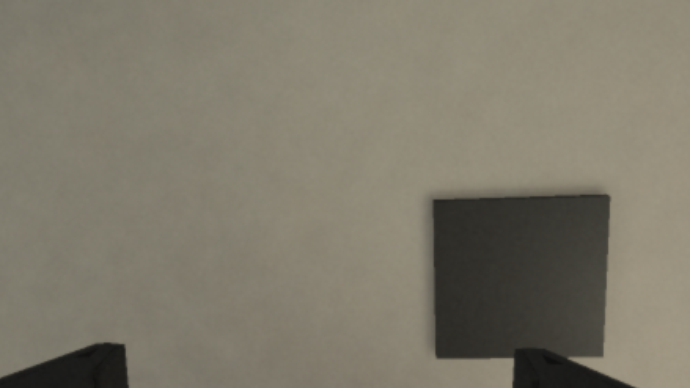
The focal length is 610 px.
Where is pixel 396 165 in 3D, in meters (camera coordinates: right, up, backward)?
(0.023, 0.013, -0.273)

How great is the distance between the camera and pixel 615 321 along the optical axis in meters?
0.283

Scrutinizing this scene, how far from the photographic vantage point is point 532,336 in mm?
282

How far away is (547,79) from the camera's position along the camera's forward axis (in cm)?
26.1

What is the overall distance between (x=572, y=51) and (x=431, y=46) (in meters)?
0.059

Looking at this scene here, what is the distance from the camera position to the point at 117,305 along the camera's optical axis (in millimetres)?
295

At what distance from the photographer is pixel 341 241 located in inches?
11.09

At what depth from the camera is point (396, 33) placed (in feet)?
0.854

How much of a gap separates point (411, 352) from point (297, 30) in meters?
0.158

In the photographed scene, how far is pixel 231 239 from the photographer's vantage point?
284 millimetres

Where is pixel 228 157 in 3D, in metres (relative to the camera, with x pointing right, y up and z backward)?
(-0.053, 0.016, -0.276)

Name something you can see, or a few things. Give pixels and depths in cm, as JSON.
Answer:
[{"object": "tile", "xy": [521, 275], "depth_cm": 27.6}]

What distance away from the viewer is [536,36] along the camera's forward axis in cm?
25.8
